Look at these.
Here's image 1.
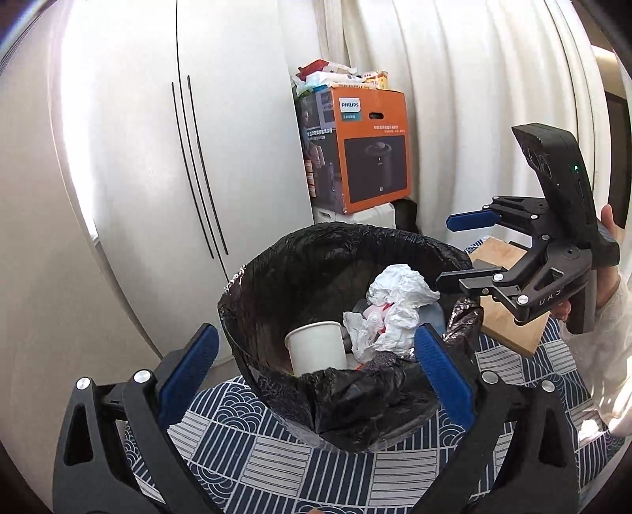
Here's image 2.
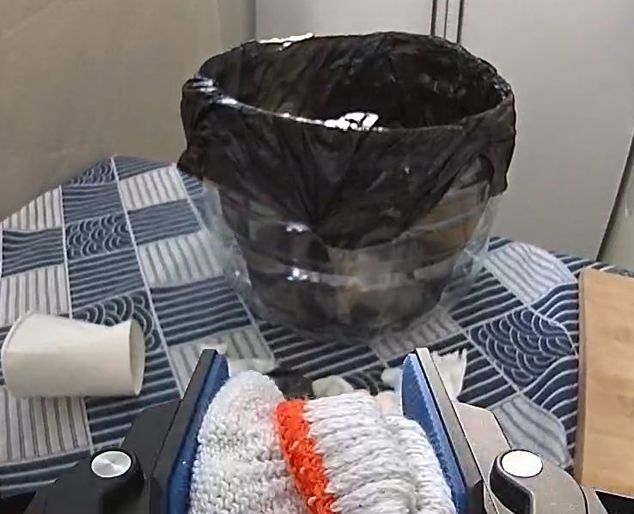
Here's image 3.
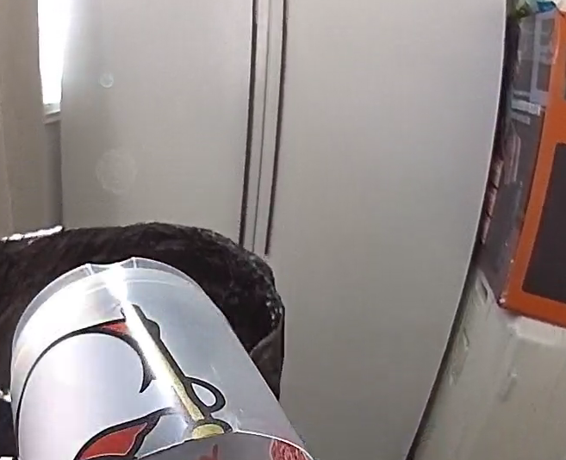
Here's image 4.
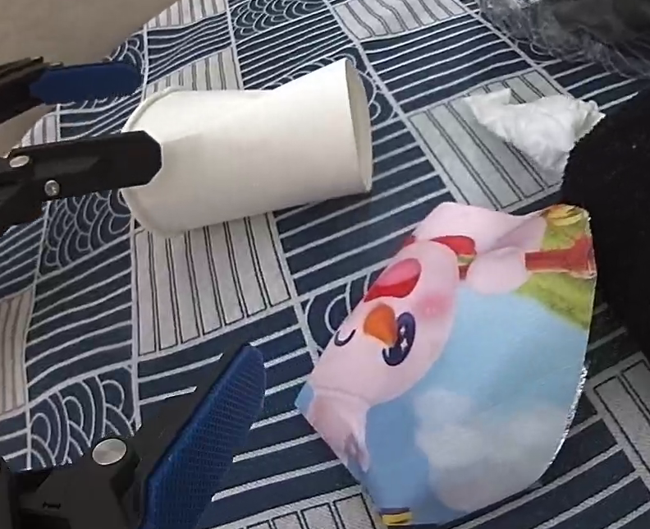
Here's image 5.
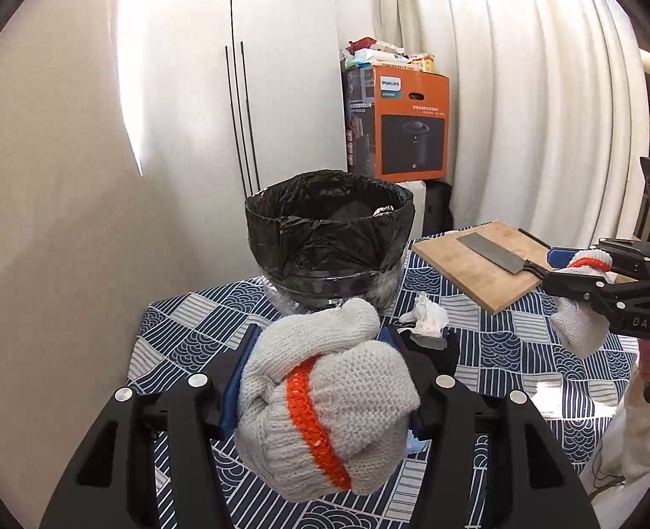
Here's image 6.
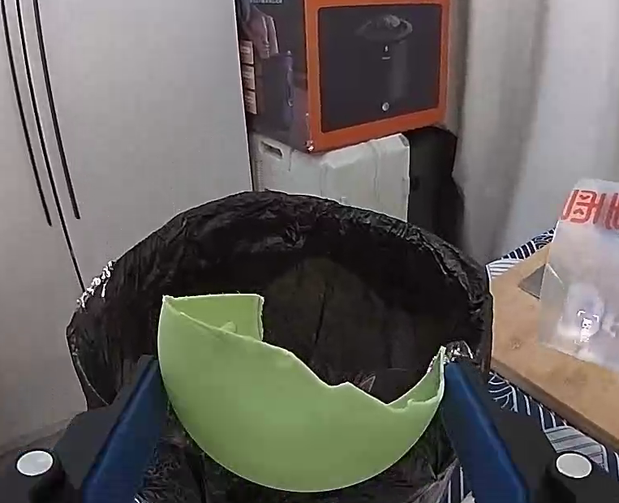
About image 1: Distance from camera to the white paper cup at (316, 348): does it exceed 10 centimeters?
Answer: yes
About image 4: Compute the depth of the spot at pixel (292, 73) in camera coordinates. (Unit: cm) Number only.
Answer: 27.6
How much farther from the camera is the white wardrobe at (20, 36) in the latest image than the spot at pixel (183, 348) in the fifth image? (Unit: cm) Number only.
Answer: 43.8
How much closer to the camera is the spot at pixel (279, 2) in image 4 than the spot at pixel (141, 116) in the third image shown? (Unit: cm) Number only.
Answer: 81.8
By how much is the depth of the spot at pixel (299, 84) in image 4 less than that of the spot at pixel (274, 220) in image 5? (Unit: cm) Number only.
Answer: 10.8
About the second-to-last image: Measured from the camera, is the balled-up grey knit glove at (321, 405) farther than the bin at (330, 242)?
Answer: no
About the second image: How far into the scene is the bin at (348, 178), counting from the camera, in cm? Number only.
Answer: 29.2
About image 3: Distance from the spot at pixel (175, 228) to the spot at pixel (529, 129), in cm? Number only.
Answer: 73.9
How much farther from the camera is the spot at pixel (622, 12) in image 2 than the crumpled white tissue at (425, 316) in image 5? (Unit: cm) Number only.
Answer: 57.5
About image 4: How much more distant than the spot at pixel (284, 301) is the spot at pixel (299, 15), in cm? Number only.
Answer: 13.9
